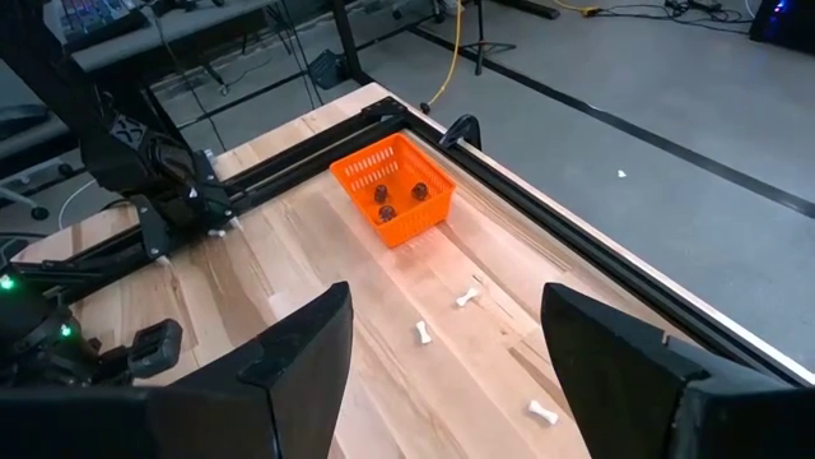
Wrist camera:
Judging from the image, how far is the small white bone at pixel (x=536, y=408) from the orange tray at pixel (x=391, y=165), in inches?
About 14.9 inches.
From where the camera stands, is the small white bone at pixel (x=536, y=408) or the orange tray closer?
The small white bone.
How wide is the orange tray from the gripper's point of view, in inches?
About 4.7 inches.
